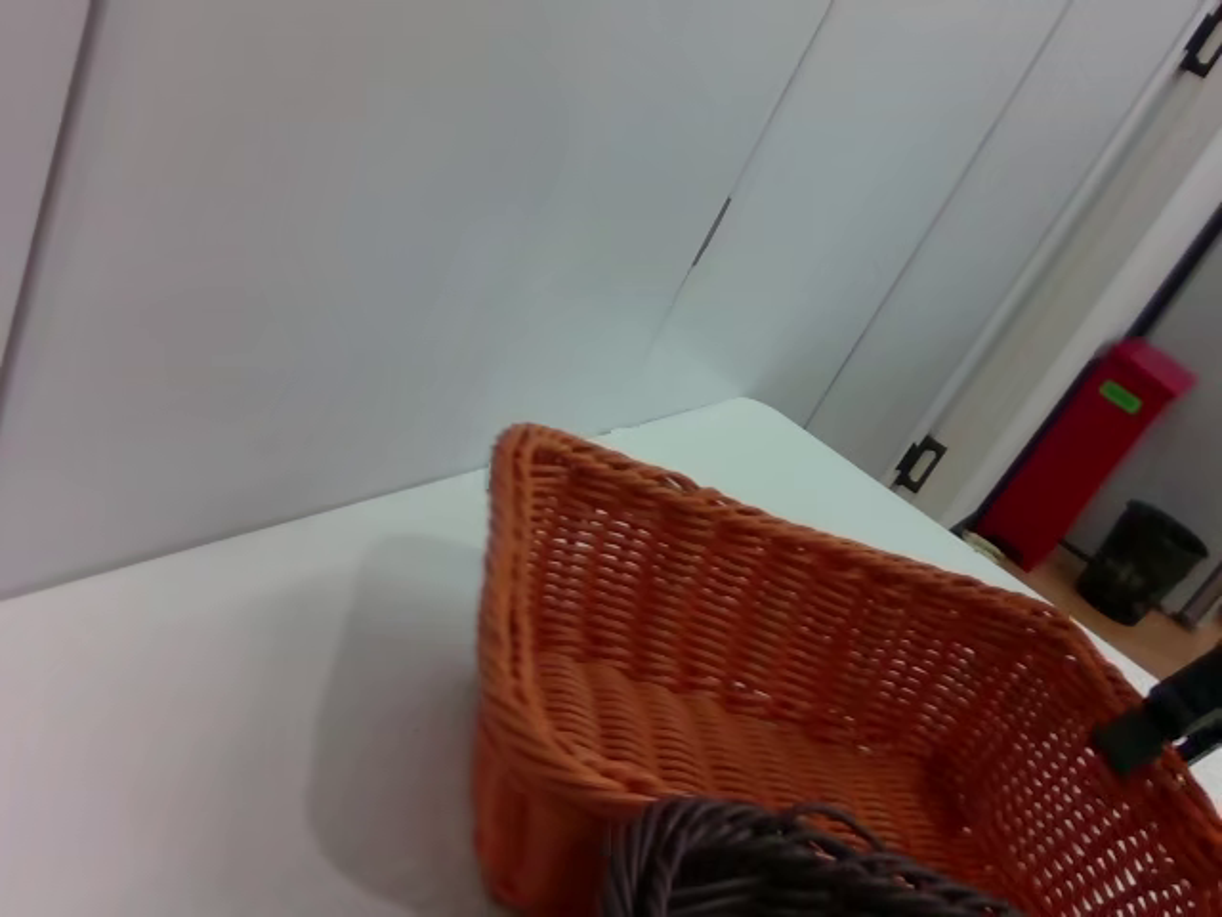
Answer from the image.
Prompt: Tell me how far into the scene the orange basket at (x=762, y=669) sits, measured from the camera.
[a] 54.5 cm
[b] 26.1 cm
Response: [a]

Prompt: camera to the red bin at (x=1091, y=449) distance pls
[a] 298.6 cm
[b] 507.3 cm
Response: [a]

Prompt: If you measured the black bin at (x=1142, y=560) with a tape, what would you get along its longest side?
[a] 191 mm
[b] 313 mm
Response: [b]

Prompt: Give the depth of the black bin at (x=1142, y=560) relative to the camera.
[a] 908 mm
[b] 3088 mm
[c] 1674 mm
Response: [b]

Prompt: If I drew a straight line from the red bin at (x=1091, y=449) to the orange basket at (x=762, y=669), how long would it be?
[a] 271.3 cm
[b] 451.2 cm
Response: [a]

